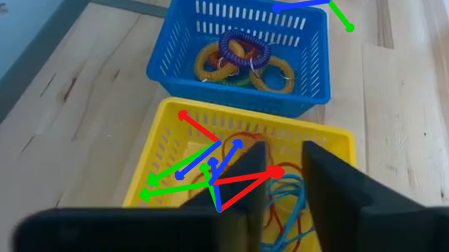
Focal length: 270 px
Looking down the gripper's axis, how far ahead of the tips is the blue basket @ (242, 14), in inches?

8.1in

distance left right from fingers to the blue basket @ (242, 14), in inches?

left: 1.2in

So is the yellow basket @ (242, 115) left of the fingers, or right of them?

left

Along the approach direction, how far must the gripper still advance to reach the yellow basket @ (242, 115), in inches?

3.8in

